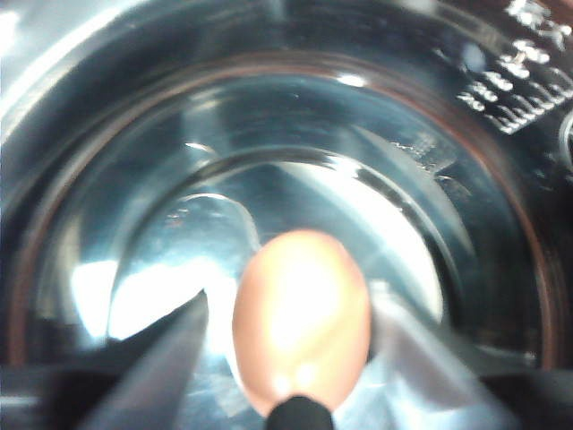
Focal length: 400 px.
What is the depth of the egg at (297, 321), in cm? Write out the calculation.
Real size ≈ 3.8 cm
Opposite edges: (232, 326), (371, 316)
Size in the image = √((371 − 232)² + (326 − 316)²) = 139 px
Depth = focal length × real size / size in the image = 400 × 3.8 / 139 = 10.9 cm
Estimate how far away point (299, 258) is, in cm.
11.0
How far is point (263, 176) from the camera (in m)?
0.175
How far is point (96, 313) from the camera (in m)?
0.161
